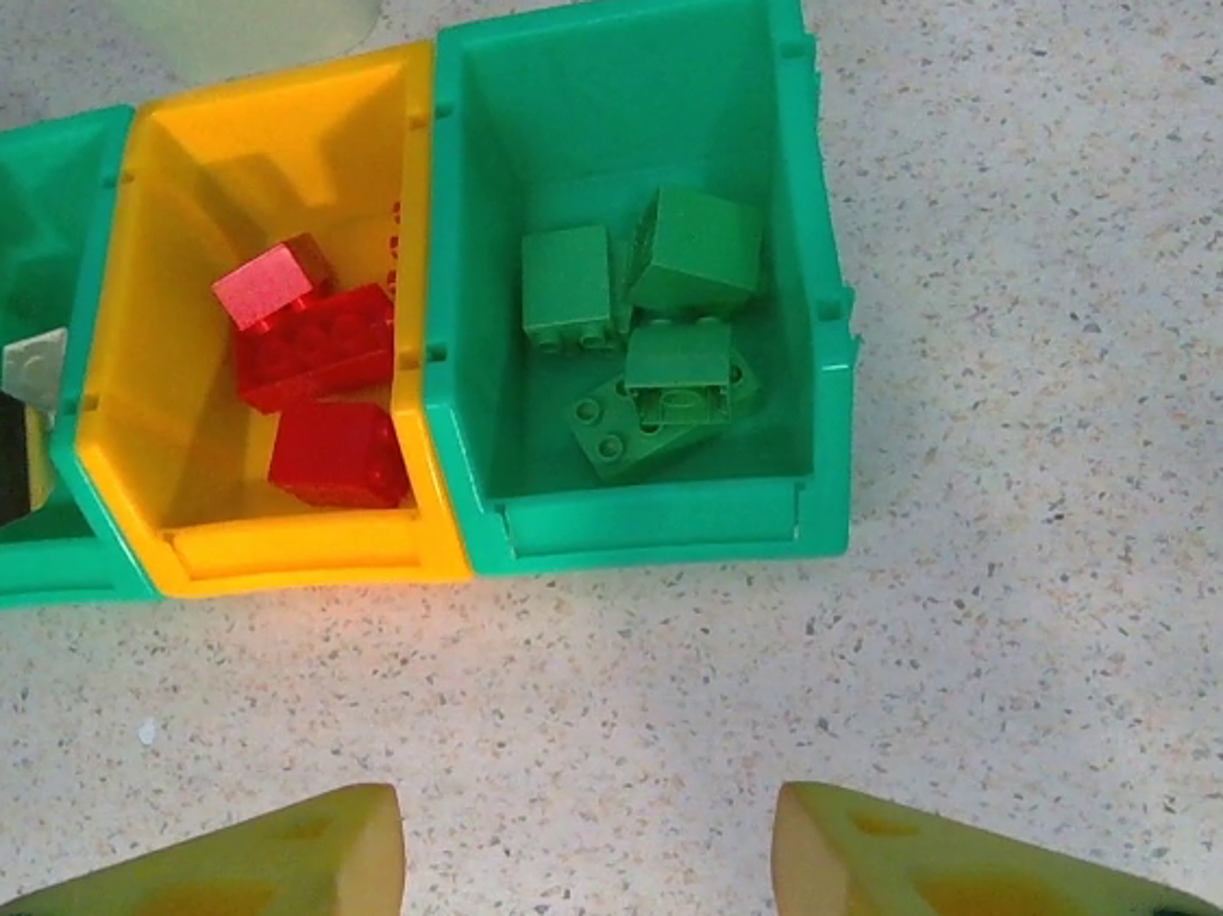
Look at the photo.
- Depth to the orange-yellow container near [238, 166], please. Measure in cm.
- Its depth is about 33.2 centimetres.
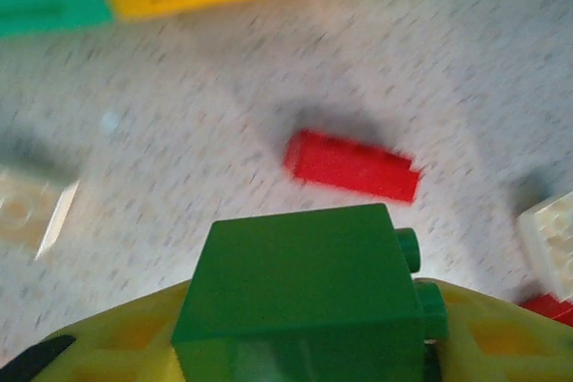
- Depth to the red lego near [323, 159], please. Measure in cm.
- Its depth is about 18.1 centimetres.
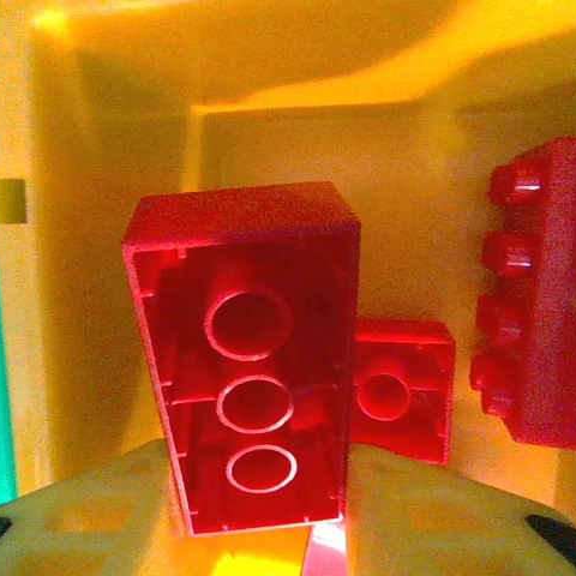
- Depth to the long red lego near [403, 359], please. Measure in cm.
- Its depth is about 11.5 centimetres.
